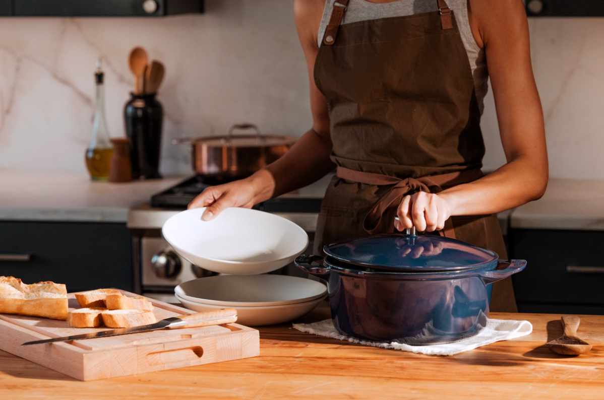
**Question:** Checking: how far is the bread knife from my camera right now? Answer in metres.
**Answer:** around 1.66 metres

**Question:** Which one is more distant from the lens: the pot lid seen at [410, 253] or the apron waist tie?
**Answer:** the apron waist tie

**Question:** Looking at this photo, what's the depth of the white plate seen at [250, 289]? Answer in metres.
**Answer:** around 1.92 metres

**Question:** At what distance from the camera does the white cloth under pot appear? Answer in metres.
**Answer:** around 1.67 metres

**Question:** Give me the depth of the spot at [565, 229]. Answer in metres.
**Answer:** around 2.64 metres

